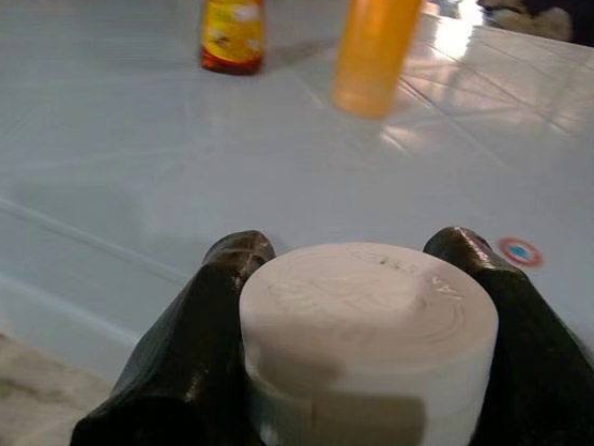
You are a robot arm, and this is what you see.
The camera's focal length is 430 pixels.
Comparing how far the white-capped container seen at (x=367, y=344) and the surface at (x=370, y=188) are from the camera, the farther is the surface at (x=370, y=188).
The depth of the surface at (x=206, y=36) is 36 centimetres.
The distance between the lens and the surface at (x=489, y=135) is 36 centimetres.
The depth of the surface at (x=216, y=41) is 36 centimetres.
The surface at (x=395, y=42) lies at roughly 32 centimetres from the camera.
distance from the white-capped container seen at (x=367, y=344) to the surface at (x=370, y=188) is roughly 21 centimetres
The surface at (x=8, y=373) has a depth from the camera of 88 centimetres.
